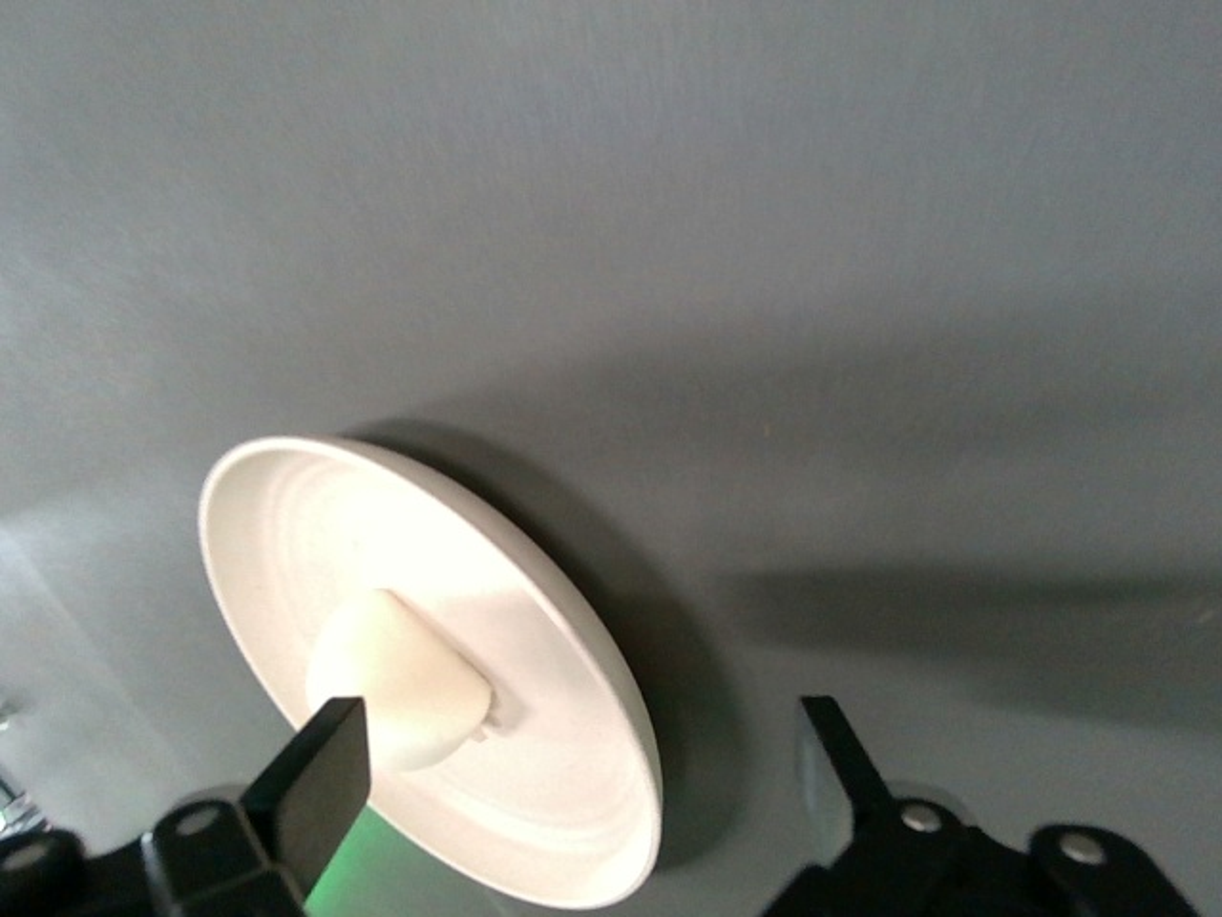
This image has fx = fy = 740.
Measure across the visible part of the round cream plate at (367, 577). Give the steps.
Physical span ≈ 18.5 cm
Opposite edges: (237, 449), (645, 876)
Apparent span = sqrt((645 - 237)^2 + (876 - 449)^2) = 591 px
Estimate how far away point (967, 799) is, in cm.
18.7
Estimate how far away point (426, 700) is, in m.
0.247
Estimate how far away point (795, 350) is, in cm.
15.3
